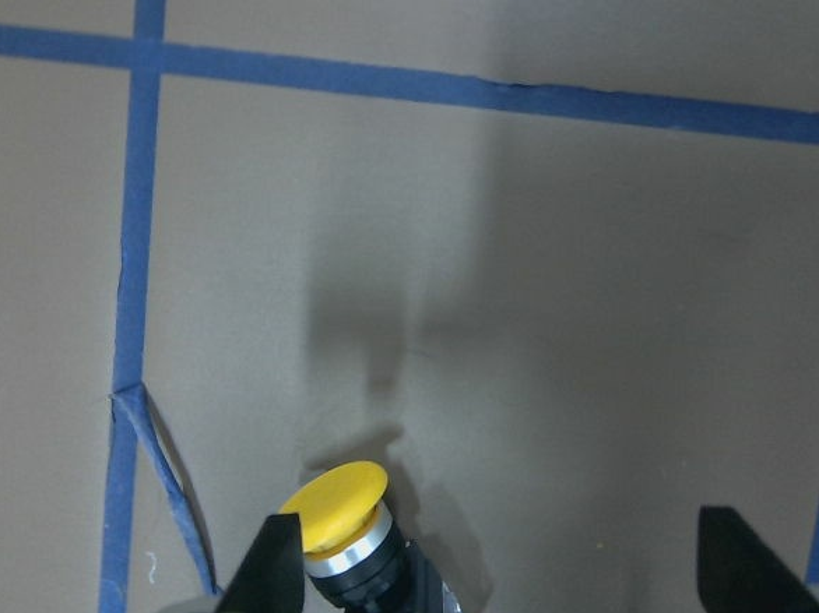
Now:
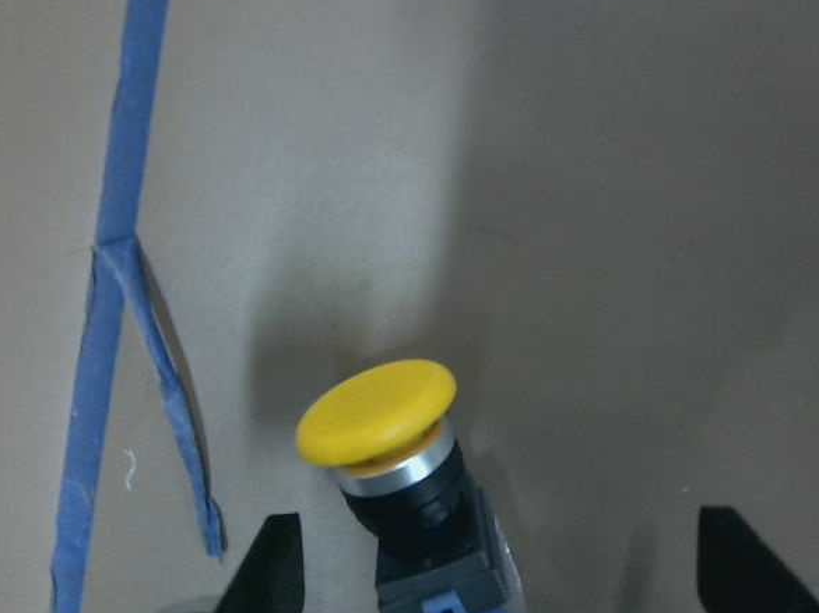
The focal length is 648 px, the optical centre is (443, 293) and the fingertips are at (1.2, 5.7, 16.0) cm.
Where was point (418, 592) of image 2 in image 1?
out of view
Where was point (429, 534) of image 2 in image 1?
[375, 602]
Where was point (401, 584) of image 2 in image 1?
out of view
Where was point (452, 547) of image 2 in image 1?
[395, 612]
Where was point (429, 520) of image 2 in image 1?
[374, 591]
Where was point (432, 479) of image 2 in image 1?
[373, 558]
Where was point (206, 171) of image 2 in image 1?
[191, 329]
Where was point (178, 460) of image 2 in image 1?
[187, 556]
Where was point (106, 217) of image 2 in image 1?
[119, 371]
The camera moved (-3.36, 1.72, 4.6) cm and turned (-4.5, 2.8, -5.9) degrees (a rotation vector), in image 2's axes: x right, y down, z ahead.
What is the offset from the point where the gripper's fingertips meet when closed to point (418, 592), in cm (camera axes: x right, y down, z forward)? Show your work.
Same point in image 1: out of view, so can't triangulate
Depth by eye ≈ 14.6 cm
Right of the camera = (x - centre x) · depth / focal length = (418 - 443) · 14.6 / 648 = -0.6 cm
Down from the camera = (y - centre y) · depth / focal length = (592 - 293) · 14.6 / 648 = 6.7 cm
From the fingertips = (right, down, depth) - fingertips = (-0.6, 6.7, 14.6) - (1.2, 5.7, 16.0) = (-1.8, 1.0, -1.4) cm
Between the fingers? yes
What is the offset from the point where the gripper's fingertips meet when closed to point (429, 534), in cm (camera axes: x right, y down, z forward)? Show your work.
Same point in image 1: (375, 602)
Lens distortion: small
Without the rotation = (375, 602) rotated by (4.5, -2.8, 5.9) degrees = (317, 534)
Shift in x = 317 - 429 = -112 px
Pixels from centre = 317 - 443 = -126 px
Depth = (focal length · move right - pixels from centre · move ahead) / shift = (648 · (-3.36) - (-126) · 4.6) / (-112) = (-2177.28 - (-579.6)) / (-112) = -1597.68 / (-112) = 14.3 cm
Right of the camera = (x - centre x) · depth / focal length = (429 - 443) · 14.3 / 648 = -0.3 cm
Down from the camera = (y - centre y) · depth / focal length = (534 - 293) · 14.3 / 648 = 5.3 cm
From the fingertips = (right, down, depth) - fingertips = (-0.3, 5.3, 14.3) - (1.2, 5.7, 16.0) = (-1.5, -0.4, -1.7) cm
Between the fingers? yes
